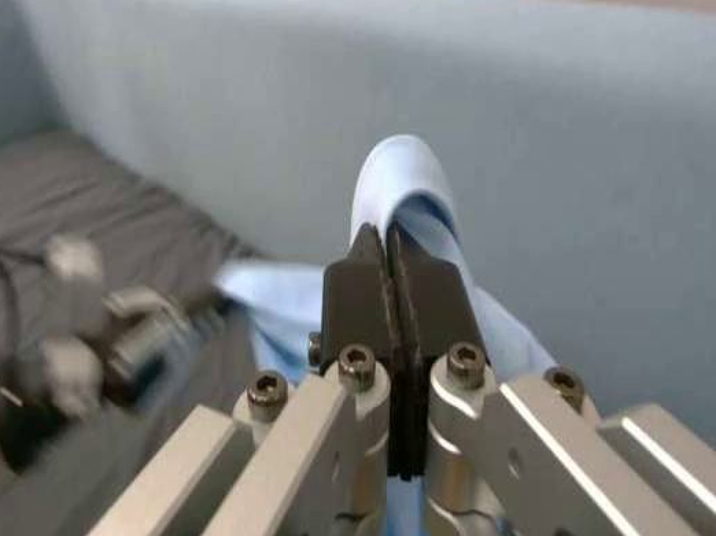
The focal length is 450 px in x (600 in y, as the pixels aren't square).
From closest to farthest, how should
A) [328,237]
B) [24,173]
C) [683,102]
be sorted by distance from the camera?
[683,102]
[328,237]
[24,173]

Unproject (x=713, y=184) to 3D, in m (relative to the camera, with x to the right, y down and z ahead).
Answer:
(0.321, -0.057, 0.413)

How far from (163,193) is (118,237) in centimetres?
15.5

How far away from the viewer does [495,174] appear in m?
0.536

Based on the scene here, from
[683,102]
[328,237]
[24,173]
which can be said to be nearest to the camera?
[683,102]

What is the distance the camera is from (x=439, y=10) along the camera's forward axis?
54.8cm

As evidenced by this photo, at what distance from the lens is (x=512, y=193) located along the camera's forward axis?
53.0 cm

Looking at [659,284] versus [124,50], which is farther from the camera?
[124,50]

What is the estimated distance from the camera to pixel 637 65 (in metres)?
0.432

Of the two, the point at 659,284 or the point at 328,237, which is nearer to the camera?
the point at 659,284

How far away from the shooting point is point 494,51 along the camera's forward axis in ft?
1.634

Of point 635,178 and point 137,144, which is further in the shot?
point 137,144

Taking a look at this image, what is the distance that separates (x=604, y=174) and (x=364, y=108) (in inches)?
11.94

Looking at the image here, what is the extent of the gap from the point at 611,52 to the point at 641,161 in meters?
0.086

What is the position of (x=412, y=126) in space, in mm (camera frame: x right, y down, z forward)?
(70, -137, 582)

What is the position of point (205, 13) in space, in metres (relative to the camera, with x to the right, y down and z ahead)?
(-0.265, -0.331, 0.756)

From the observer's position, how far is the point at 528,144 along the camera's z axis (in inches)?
19.72

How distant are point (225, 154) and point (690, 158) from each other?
2.335 feet

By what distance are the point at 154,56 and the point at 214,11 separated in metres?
0.225

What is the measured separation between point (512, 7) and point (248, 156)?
1.590 ft

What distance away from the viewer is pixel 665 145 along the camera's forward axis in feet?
1.395

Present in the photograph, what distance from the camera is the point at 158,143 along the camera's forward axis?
995 millimetres

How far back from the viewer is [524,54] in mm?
482
